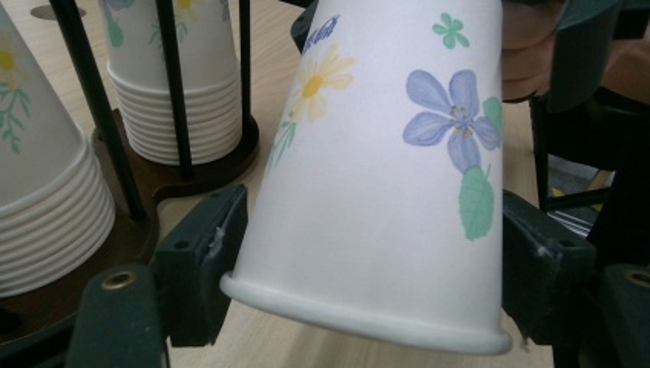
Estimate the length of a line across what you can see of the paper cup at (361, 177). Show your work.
True size ~ 4.5 cm
Edges: (264, 177), (502, 177)
Apparent size = 502 - 264 = 238 px
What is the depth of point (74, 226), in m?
0.14
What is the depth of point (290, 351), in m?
0.15
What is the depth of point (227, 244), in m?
0.07
